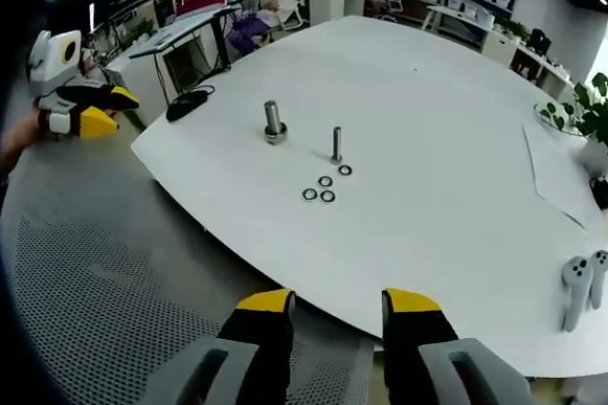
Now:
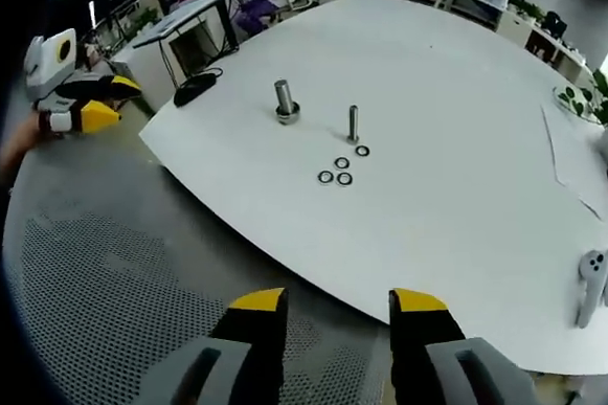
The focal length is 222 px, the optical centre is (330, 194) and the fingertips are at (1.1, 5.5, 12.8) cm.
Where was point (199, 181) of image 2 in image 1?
[188, 195]
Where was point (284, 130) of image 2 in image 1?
[271, 149]
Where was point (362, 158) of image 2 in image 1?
[345, 177]
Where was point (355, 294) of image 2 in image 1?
[339, 305]
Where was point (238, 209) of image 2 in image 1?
[225, 224]
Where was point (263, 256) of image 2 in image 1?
[250, 269]
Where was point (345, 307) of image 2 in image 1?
[329, 318]
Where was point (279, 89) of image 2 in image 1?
[269, 109]
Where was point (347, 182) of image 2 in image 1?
[330, 199]
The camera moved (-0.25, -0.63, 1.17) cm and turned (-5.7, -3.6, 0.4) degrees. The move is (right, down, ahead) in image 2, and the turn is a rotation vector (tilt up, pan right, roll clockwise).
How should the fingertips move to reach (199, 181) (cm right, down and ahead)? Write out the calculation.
In image 1: (188, 195)
Lens distortion: too large to triangulate
Depth ~ 28.1 cm
Right of the camera ~ -19.0 cm
Down from the camera ~ -1.8 cm
From the fingertips = (right, down, depth) - fingertips = (-19.0, -1.8, 28.1) - (1.1, 5.5, 12.8) = (-20.1, -7.3, 15.3) cm
Between the fingers? no
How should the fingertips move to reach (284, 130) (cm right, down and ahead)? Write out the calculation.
In image 1: (271, 149)
Lens distortion: small
With the camera's turn undone = (271, 149) rotated by (5.7, 3.6, -0.4) degrees = (284, 127)
Shift in y = 127 - 130 = -3 px, too small to triangulate
Depth ~ 31.1 cm
Right of the camera ~ -6.8 cm
Down from the camera ~ -9.4 cm
From the fingertips = (right, down, depth) - fingertips = (-6.8, -9.4, 31.1) - (1.1, 5.5, 12.8) = (-7.9, -14.9, 18.3) cm
Between the fingers? no
